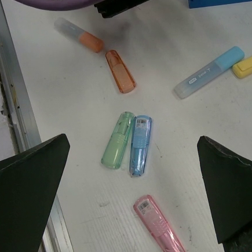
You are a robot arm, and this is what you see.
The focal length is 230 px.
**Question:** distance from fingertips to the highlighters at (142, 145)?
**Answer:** ~6.4 in

